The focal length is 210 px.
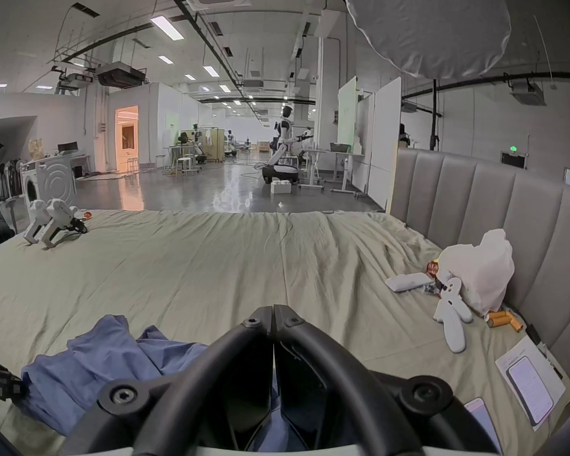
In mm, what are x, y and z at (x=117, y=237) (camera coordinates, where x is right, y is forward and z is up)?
(-630, 639, -46)

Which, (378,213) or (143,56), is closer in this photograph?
(378,213)

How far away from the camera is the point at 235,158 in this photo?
638.8cm

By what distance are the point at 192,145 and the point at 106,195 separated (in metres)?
3.127

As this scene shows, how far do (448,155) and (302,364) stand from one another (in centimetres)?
85.2

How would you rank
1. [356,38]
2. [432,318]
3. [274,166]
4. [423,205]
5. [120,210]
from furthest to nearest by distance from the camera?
1. [356,38]
2. [274,166]
3. [120,210]
4. [423,205]
5. [432,318]

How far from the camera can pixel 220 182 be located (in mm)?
4247

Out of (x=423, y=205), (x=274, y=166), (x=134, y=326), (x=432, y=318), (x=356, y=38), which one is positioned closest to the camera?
(x=134, y=326)

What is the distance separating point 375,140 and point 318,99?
3138 mm

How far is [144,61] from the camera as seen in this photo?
4.399 metres

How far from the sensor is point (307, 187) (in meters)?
3.916

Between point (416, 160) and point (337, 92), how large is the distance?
537.4cm

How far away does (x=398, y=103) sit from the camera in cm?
201.6

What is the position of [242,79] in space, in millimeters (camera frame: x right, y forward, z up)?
(-1515, 6346, 5318)

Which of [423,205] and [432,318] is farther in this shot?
[423,205]

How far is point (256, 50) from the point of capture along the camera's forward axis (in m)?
5.439

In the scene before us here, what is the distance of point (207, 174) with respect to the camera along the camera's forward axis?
198.12 inches

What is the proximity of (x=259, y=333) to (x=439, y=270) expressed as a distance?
63.0 centimetres

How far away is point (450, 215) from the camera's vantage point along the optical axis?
1.970ft

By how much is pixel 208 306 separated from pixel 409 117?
9.201 m

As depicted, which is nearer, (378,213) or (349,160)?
(378,213)

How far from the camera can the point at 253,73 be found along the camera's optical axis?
6166mm

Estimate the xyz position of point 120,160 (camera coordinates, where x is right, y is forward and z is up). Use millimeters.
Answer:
(-5453, 5421, 2176)
